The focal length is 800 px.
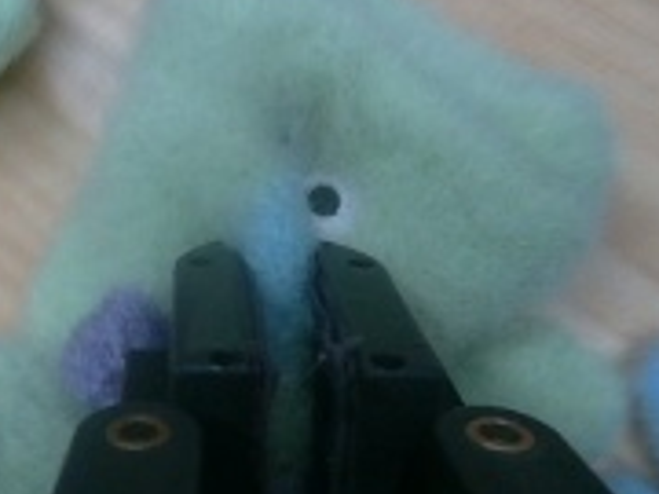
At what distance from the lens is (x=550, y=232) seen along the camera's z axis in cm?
10.2

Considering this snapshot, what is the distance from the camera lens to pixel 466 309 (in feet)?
0.329

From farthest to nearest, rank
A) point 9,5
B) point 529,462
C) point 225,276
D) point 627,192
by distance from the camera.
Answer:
point 627,192 → point 9,5 → point 225,276 → point 529,462

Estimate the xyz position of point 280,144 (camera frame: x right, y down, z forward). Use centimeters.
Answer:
(-0.6, -1.2, 9.8)

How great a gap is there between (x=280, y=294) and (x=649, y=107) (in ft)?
0.273

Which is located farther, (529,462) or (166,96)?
(166,96)

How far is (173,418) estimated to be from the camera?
2.78 inches

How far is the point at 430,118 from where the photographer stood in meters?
0.100

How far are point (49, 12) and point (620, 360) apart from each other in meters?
0.110

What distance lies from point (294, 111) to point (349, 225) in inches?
0.61

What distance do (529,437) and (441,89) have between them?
0.158 ft

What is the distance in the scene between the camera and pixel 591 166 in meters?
0.107

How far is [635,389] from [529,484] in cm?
5.9

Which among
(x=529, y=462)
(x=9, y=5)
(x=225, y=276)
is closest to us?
(x=529, y=462)

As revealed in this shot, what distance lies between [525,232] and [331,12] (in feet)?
0.116

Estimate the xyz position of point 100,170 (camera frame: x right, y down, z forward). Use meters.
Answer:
(-0.029, -0.010, 0.098)

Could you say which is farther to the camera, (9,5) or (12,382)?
(9,5)

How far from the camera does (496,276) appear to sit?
101mm

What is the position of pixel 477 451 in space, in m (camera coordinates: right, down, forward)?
(0.012, 0.017, 0.069)

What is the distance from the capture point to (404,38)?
10.5 centimetres

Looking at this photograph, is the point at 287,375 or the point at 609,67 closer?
the point at 287,375

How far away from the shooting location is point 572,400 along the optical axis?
0.333 ft

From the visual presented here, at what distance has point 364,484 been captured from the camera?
0.075 m
